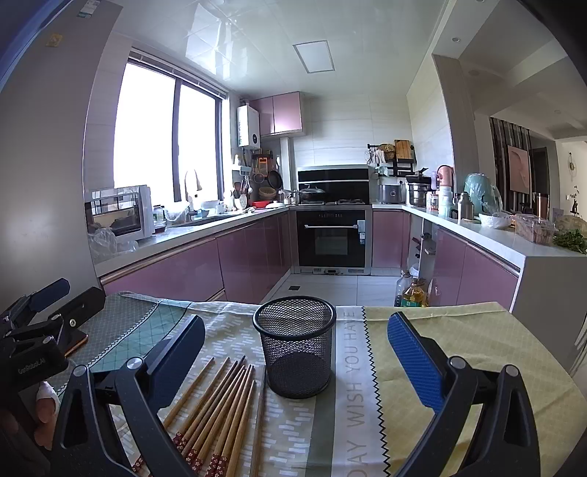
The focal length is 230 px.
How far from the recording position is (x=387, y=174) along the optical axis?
98.27 inches

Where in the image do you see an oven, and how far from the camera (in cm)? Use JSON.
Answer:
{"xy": [332, 237], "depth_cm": 242.0}

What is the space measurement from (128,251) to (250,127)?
7.463 ft

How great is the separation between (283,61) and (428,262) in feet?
7.26

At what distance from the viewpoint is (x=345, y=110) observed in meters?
2.45

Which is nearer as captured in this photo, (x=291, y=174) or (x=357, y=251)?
(x=357, y=251)

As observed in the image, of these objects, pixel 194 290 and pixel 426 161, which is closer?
pixel 194 290

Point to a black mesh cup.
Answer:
(295, 350)

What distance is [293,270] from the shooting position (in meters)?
2.65

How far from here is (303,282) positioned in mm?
2383

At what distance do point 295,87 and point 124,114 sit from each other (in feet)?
6.46

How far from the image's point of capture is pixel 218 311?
16.03 inches

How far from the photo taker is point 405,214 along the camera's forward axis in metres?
2.09

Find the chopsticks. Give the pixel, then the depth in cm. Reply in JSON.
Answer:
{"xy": [217, 411], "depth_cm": 19.5}

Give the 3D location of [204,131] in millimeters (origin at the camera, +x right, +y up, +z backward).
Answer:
(-944, 1293, -1991)

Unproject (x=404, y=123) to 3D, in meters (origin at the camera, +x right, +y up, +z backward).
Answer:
(1.412, 1.679, -2.301)

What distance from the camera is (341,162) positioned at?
2.67m

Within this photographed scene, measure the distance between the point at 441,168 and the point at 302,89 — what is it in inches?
75.82

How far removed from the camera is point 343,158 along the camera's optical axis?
264.6 cm
